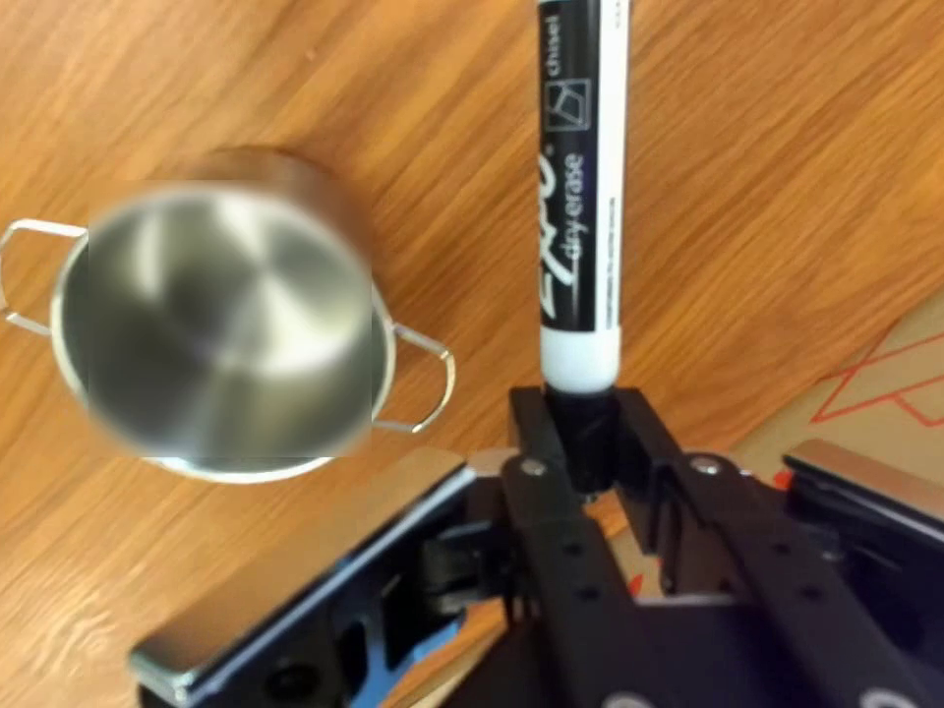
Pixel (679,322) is 0.0 cm above the table.
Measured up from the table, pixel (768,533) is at 19.0 cm.
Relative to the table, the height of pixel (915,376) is 2.4 cm.
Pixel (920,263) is 0.0 cm above the table.
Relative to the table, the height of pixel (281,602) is 19.5 cm.
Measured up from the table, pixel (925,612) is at 18.9 cm.
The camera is 26.4 cm above the table.
